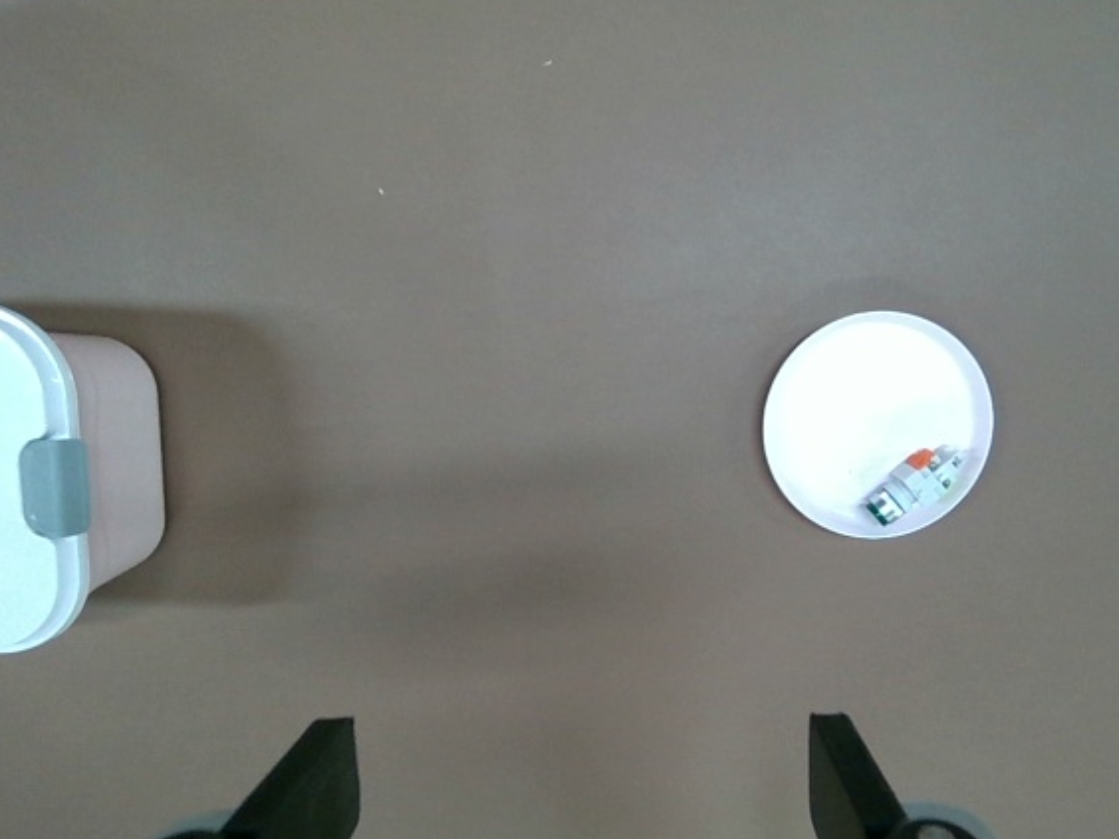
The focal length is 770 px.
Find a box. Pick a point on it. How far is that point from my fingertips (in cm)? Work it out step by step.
Where the fingertips would meet: at (582, 730), depth ≈ 16.4 cm
Box: at (24, 469), depth ≈ 49.3 cm
Forward = object depth − fingertip depth = 49.3 − 16.4 = 32.9 cm
Right of the fingertips ≈ -38.4 cm
Down from the fingertips ≈ -4.8 cm
Straight-line distance = √(forward² + right² + down²) = √(32.9² + (-38.4)² + (-4.8)²) = 50.8 cm
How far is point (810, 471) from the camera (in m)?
0.637
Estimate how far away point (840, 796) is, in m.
0.124
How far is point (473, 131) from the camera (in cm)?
60.9
